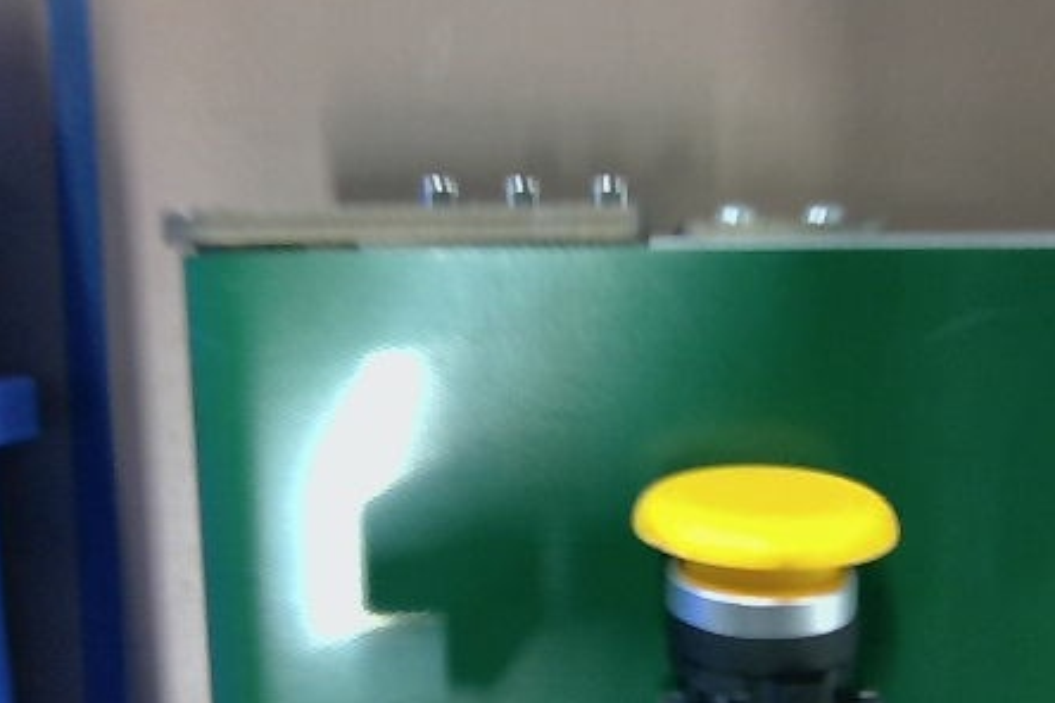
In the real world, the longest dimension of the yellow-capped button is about 4 centimeters.
